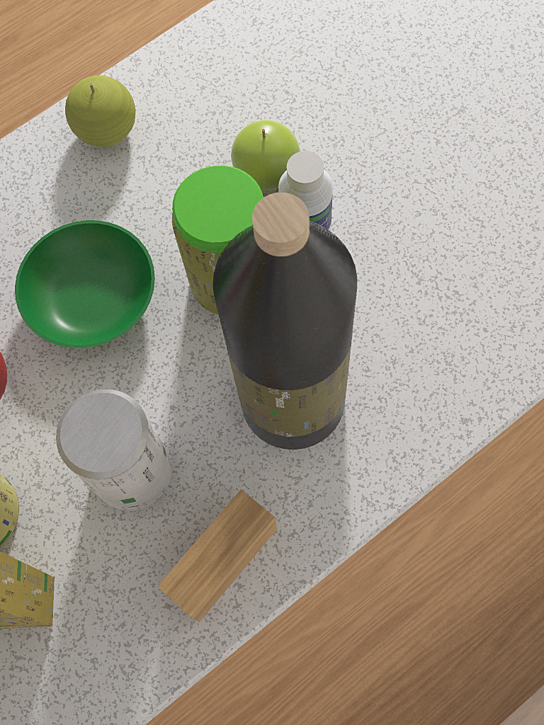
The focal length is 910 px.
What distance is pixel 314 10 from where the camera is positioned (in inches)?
35.94

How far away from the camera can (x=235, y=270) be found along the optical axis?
1.726ft

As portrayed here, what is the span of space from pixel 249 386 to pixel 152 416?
166mm

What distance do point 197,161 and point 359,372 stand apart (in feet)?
0.843

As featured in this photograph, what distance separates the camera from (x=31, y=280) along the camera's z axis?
801 millimetres

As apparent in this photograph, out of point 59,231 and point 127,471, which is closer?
point 127,471

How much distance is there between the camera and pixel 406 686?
4.551 ft

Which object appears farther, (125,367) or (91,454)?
(125,367)

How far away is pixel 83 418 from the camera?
25.44 inches

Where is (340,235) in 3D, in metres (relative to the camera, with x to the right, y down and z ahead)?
(0.062, -0.115, 0.825)

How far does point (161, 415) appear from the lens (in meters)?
0.772

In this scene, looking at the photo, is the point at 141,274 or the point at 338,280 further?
the point at 141,274

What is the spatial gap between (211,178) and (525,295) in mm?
297

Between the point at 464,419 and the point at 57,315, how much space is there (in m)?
0.363

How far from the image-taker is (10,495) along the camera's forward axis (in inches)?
28.71

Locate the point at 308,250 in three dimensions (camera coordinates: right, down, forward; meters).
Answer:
(0.020, -0.061, 0.502)

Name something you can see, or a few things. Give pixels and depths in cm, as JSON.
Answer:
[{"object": "can", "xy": [114, 449], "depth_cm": 63.7}, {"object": "bowl", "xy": [84, 284], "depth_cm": 81.4}]

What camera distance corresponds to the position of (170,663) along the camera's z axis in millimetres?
703
